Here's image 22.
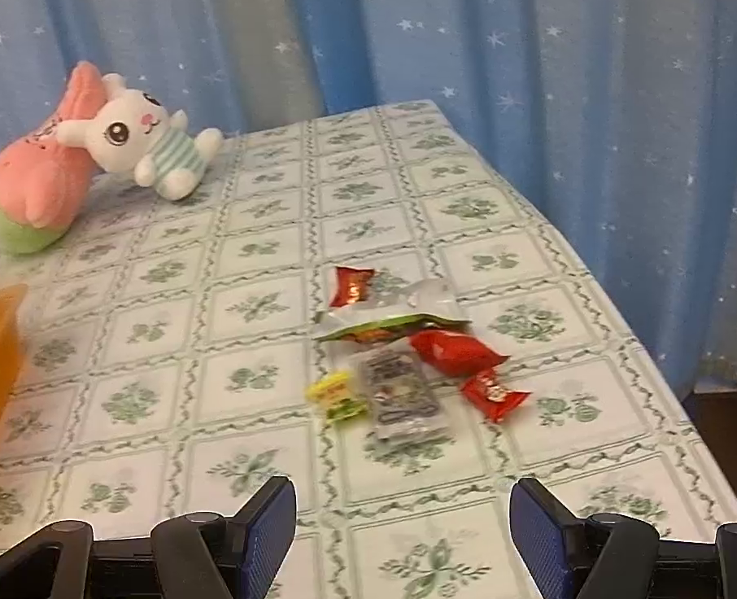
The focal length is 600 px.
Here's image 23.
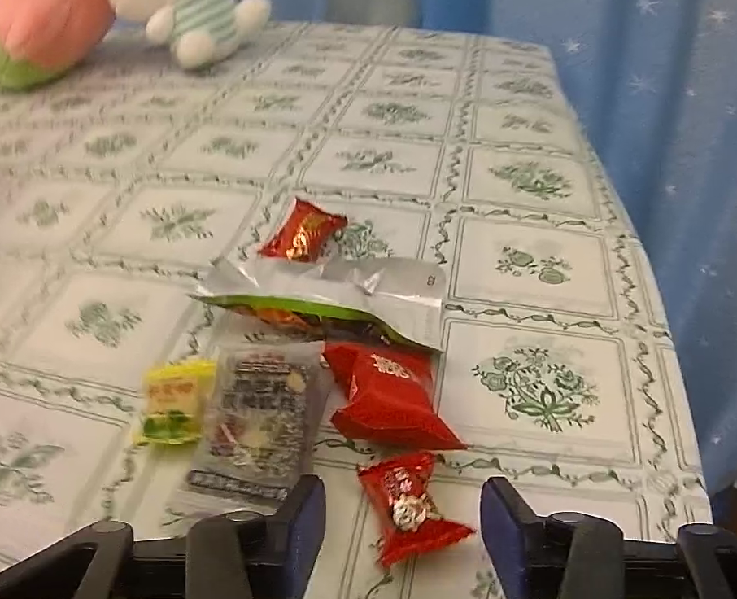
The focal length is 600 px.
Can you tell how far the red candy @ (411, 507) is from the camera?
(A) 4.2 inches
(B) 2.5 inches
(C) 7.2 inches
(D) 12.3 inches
C
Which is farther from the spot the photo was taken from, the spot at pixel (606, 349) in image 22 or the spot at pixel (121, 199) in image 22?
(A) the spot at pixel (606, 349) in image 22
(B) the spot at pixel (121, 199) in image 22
B
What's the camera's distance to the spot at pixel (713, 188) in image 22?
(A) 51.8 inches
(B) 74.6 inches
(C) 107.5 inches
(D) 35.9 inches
D
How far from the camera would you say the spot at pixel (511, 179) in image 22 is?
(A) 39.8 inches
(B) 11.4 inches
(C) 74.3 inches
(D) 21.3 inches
A
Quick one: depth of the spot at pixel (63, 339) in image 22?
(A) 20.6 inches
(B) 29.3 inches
A
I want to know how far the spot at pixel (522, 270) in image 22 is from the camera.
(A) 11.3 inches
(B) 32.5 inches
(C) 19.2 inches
C
